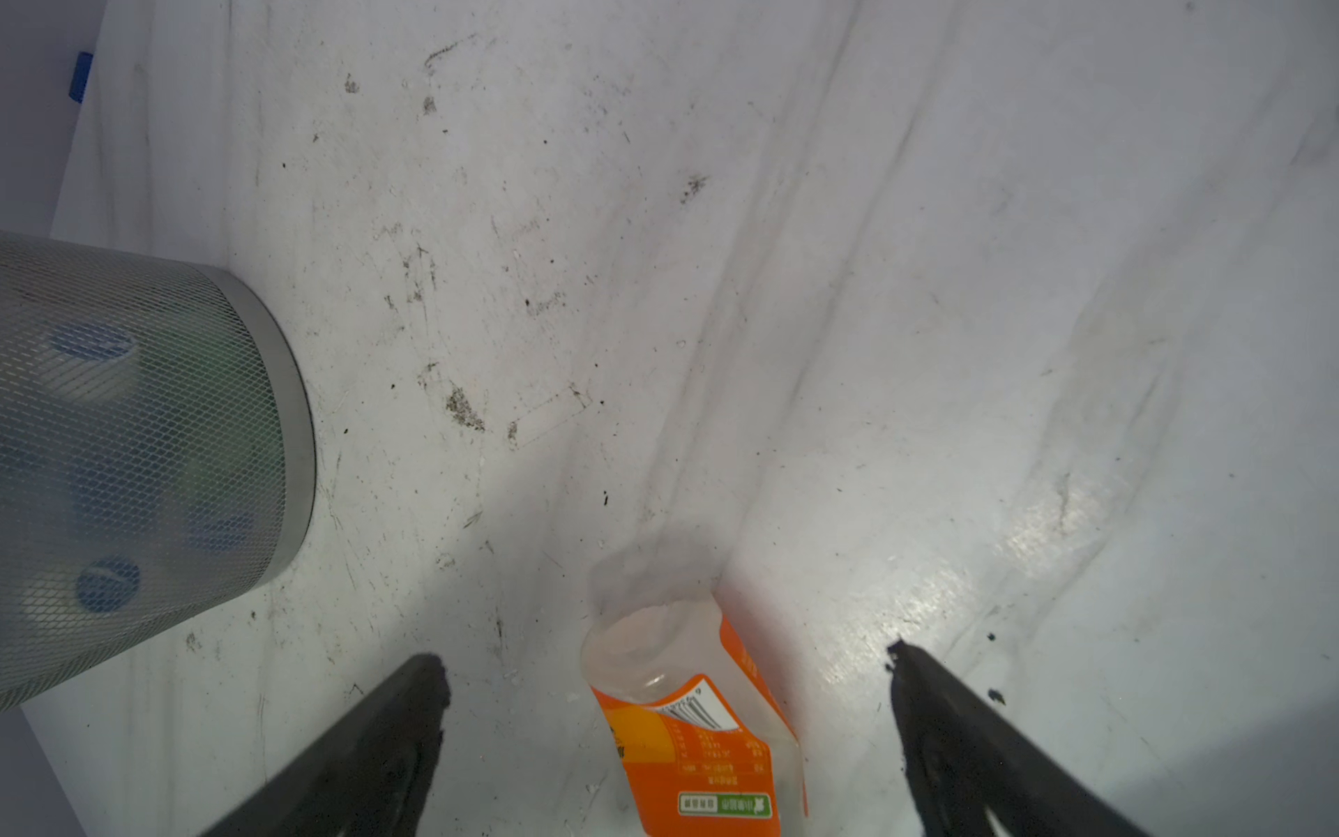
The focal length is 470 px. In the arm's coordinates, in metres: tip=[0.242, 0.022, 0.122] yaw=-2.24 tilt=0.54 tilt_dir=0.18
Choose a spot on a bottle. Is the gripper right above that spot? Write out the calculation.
Bottle: at (704, 736)
Going straight down, the gripper lands at: (764, 503)
Gap right in the image ≈ -0.014 m
Gap up in the image ≈ -0.073 m
Image right, in the arm's axes = (cos(yaw), sin(yaw)) = (cos(-2.24), sin(-2.24)) = (-0.620, -0.784)
Image up, in the arm's axes = (-sin(yaw), cos(yaw)) = (0.784, -0.620)
Move = gap right × image right + gap up × image up = -0.014 × (-0.620, -0.784) + (-0.073) × (0.784, -0.620) = (-0.049, 0.056) m
New position = tip + move = (0.242, 0.022) + (-0.049, 0.056) = (0.193, 0.078) m
Length of the move = √((-0.049)² + 0.056²) = 0.074 m
Lined up (within 0.02 m)? 0.074 ≥ 0.02, so no
